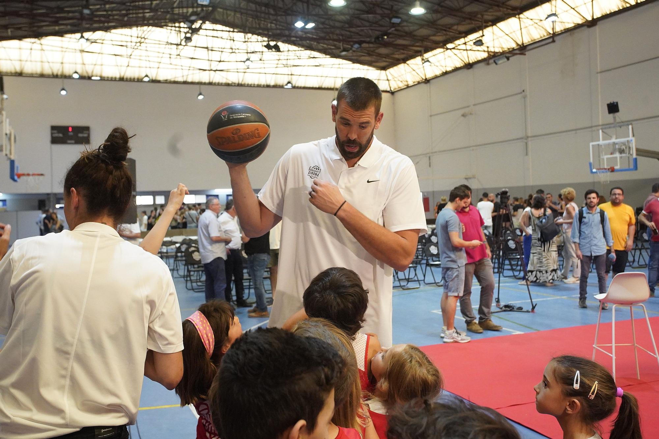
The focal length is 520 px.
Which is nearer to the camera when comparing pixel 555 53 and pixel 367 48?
pixel 555 53

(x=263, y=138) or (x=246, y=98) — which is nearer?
(x=263, y=138)

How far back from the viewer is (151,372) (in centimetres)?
169

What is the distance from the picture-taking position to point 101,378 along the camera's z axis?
1.50 meters

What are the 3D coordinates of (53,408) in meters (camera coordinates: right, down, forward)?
(-0.77, 0.52, 1.45)

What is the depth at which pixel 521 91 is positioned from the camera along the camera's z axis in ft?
62.8

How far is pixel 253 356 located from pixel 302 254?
3.33 ft

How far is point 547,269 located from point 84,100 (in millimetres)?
18881

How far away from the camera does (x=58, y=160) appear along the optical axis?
20.8 meters

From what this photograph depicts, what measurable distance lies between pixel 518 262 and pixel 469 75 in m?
11.3

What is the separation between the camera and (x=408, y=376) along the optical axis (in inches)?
77.1

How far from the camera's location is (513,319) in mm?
7109

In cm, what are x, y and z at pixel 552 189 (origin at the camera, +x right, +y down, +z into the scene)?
(777, -105, 1811)

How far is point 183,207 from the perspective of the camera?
2147 centimetres

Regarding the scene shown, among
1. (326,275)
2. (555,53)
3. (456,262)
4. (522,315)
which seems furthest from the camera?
(555,53)

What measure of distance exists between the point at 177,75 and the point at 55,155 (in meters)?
5.99

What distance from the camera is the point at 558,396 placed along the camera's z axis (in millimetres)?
2451

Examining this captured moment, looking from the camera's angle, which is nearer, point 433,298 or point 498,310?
point 498,310

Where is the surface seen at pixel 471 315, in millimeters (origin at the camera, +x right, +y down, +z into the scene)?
(1805, 1218, 6637)

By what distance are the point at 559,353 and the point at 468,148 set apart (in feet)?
58.0

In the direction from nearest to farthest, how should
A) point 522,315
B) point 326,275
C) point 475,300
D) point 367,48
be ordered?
point 326,275 → point 522,315 → point 475,300 → point 367,48

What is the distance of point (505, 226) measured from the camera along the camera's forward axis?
9.66m

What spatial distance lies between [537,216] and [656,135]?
830 cm
